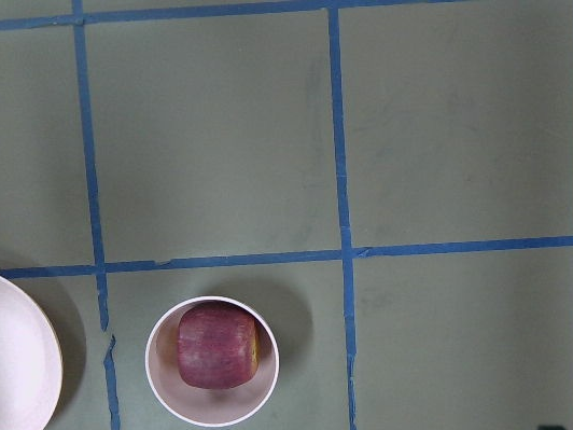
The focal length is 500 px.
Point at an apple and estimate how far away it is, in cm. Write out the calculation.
Position in the image: (218, 333)
Edge pixels: (218, 301), (218, 388)
Apparent size = 388 - 301 = 87 px
True size ≈ 8.1 cm
Depth = focal length · true size / apparent size = 500 · 8.1 / 87 = 46.6 cm
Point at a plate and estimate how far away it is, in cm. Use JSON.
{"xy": [29, 355], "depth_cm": 49.9}
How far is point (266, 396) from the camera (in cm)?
47.1
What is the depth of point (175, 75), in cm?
47.5
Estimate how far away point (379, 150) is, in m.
0.484
